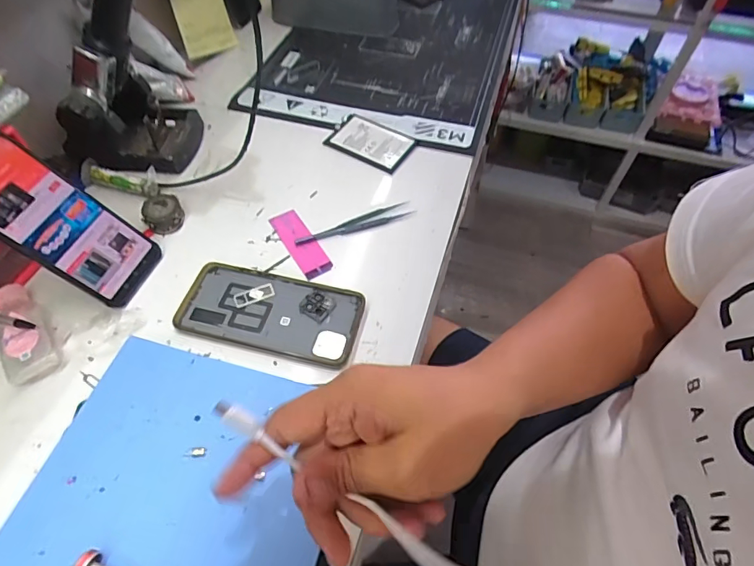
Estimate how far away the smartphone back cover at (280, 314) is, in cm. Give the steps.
Edge pixels: (186, 293), (357, 335)
True size across the view ~ 16.6 cm
Apparent size = sqrt((357 - 186)**2 + (335 - 293)**2) = 176 px
Focal length ~ 450 px
Distance from the camera = focal length * true size / apparent size = 450 * 16.6 / 176 = 42.4 cm
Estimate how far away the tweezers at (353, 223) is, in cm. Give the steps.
Edge pixels: (295, 241), (406, 204)
True size across the view ~ 12.7 cm
Apparent size = sqrt((406 - 295)**2 + (241 - 204)**2) = 117 px
Distance from the camera = focal length * true size / apparent size = 450 * 12.7 / 117 = 48.8 cm
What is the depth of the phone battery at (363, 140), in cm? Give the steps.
Edge pixels: (336, 129), (404, 159)
True size across the view ~ 9.4 cm
Apparent size = sqrt((404 - 336)**2 + (159 - 129)**2) = 74 px
Distance from the camera = focal length * true size / apparent size = 450 * 9.4 / 74 = 57.2 cm
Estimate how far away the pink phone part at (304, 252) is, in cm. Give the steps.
Edge pixels: (279, 214), (321, 274)
True size across the view ~ 7.8 cm
Apparent size = sqrt((321 - 279)**2 + (274 - 214)**2) = 73 px
Distance from the camera = focal length * true size / apparent size = 450 * 7.8 / 73 = 48.1 cm
